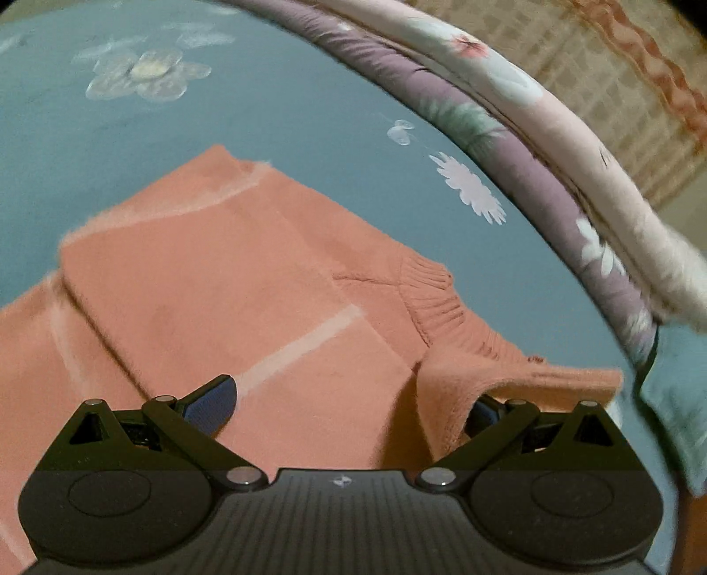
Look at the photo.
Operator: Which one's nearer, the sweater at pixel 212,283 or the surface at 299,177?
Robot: The closer one is the sweater at pixel 212,283.
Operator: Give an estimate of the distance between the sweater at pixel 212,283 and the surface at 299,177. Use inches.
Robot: About 5.6 in, straight-line.
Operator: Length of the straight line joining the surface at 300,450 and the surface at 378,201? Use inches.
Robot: 9.1 in or so.
